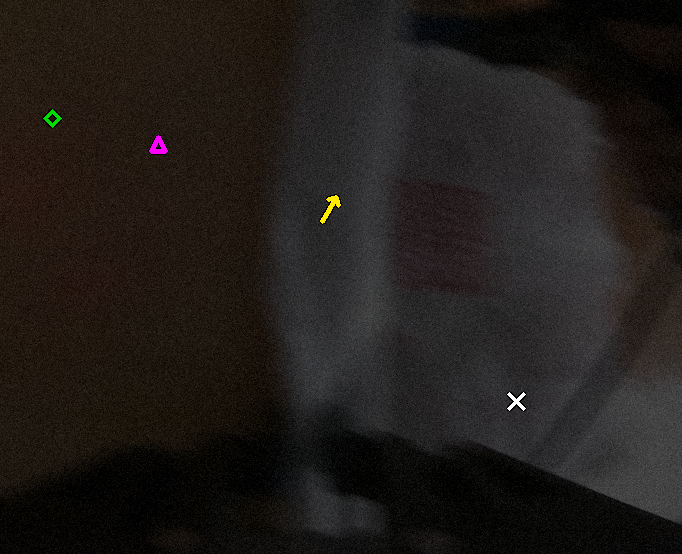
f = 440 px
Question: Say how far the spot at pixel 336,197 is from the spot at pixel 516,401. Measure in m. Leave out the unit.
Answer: 0.142

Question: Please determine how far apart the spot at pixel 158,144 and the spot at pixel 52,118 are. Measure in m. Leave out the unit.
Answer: 0.056

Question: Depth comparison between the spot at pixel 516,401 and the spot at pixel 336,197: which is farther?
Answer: spot at pixel 516,401

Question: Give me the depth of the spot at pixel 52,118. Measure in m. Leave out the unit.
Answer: 0.160

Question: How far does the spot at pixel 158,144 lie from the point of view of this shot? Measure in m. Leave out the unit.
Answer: 0.178

